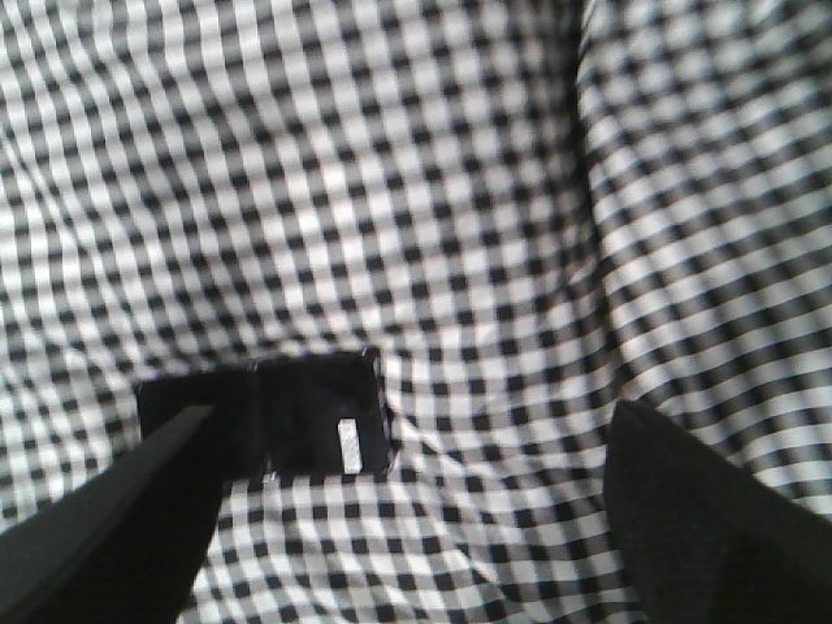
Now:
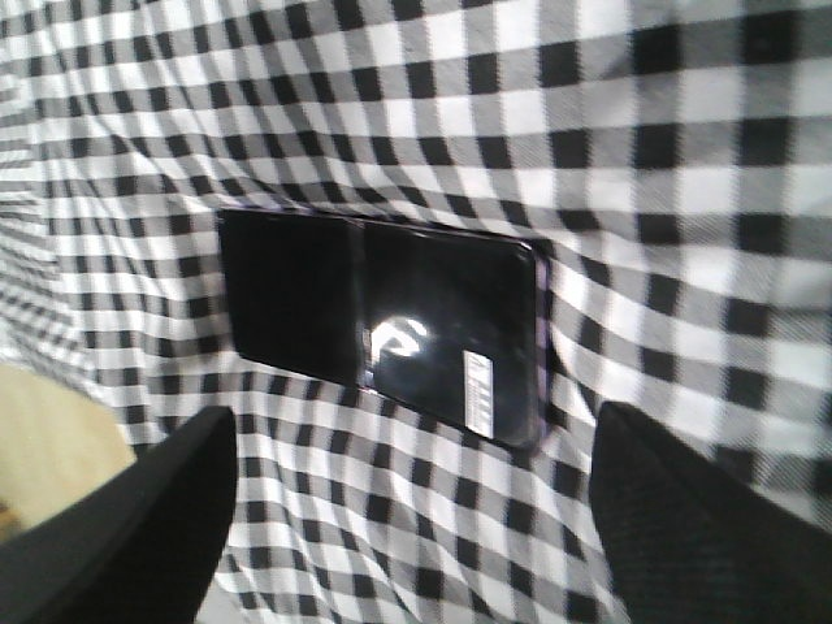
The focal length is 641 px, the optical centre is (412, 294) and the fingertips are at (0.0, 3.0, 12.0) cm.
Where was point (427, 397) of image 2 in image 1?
[315, 460]
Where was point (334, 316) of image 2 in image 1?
[239, 432]
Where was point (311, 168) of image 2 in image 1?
[225, 336]
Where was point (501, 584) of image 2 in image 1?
[384, 554]
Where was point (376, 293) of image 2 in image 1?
[270, 407]
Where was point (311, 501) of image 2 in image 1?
[239, 566]
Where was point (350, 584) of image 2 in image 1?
[277, 616]
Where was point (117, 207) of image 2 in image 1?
[52, 396]
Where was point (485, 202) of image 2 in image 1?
[343, 332]
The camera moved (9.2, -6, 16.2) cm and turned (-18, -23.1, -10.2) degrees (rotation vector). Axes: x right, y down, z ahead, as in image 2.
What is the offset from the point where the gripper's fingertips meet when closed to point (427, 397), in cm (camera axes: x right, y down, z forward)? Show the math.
Same point in image 1: (315, 460)
Lens distortion: small
With the camera's turn undone = (315, 460) rotated by (18, 23.1, 10.2) degrees = (568, 258)
Parallax in x = 568 − 427 = 141 px
Pixels from centre = 568 − 412 = 156 px
Depth = (focal length × move right − pixels from centre × move ahead) / parallax = (641 × 9.2 − 156 × 16.2) / 141 = (5897.2 − 2527.2) / 141 = 3370 / 141 = 23.9 cm
Right of the camera = (x − centre x) × depth / focal length = (427 − 412) × 23.9 / 641 = 0.6 cm
Down from the camera = (y − centre y) × depth / focal length = (397 − 294) × 23.9 / 641 = 3.8 cm
From the fingertips = (right, down, depth) − fingertips = (0.6, 3.8, 23.9) − (0.0, 3.0, 12.0) = (0.6, 0.8, 11.9) cm
Between the fingers? no
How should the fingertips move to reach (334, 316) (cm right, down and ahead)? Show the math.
Same point in image 1: (239, 432)
Lens distortion: small
With the camera's turn undone = (239, 432) rotated by (18, 23.1, 10.2) degrees = (500, 217)
Parallax in x = 500 − 334 = 166 px
Pixels from centre = 500 − 412 = 88 px
Depth = (focal length × move right − pixels from centre × move ahead) / parallax = (641 × 9.2 − 88 × 16.2) / 166 = (5897.2 − 1425.6) / 166 = 4471.6 / 166 = 26.9 cm
Right of the camera = (x − centre x) × depth / focal length = (334 − 412) × 26.9 / 641 = -3.3 cm
Down from the camera = (y − centre y) × depth / focal length = (316 − 294) × 26.9 / 641 = 0.9 cm
From the fingertips = (right, down, depth) − fingertips = (-3.3, 0.9, 26.9) − (0.0, 3.0, 12.0) = (-3.3, -2.1, 14.9) cm
Between the fingers? no
